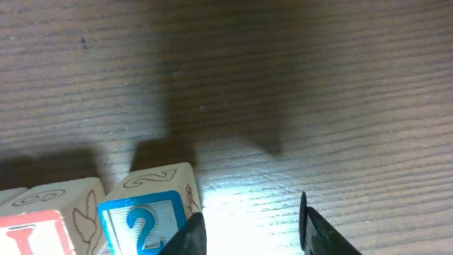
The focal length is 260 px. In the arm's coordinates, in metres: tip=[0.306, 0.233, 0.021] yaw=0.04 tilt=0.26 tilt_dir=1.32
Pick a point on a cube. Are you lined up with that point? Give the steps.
Cube: at (12, 192)
Going straight down, the gripper lands at: (243, 199)
Error right in the picture: about -0.100 m
Error up in the picture: about 0.009 m
Picture right, in the arm's axes = (cos(yaw), sin(yaw)) = (cos(0.04), sin(0.04)) = (0.999, 0.040)
Picture up, in the arm's axes = (-sin(yaw), cos(yaw)) = (-0.040, 0.999)
Move = error right * picture right + error up * picture up = -0.100 * (0.999, 0.040) + 0.009 * (-0.040, 0.999) = (-0.100, 0.005) m
New position = tip + move = (0.306, 0.233) + (-0.100, 0.005) = (0.206, 0.238) m
Distance to move = sqrt((-0.100)^2 + 0.005^2) = 0.100 m
Lined up (within 0.02 m)? 0.100 >= 0.02, so no
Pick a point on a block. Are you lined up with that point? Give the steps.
Block: at (149, 206)
Going straight down, the gripper lands at: (243, 199)
Error right in the picture: about -0.035 m
Error up in the picture: about 0.012 m (measured parallel to the ground, though from here the point appears below the landing spot)
Picture right, in the arm's axes = (cos(yaw), sin(yaw)) = (cos(0.04), sin(0.04)) = (0.999, 0.040)
Picture up, in the arm's axes = (-sin(yaw), cos(yaw)) = (-0.040, 0.999)
Move = error right * picture right + error up * picture up = -0.035 * (0.999, 0.040) + 0.012 * (-0.040, 0.999) = (-0.035, 0.011) m
New position = tip + move = (0.306, 0.233) + (-0.035, 0.011) = (0.271, 0.244) m
Distance to move = sqrt((-0.035)^2 + 0.011^2) = 0.037 m
Lined up (within 0.02 m)? 0.037 >= 0.02, so no
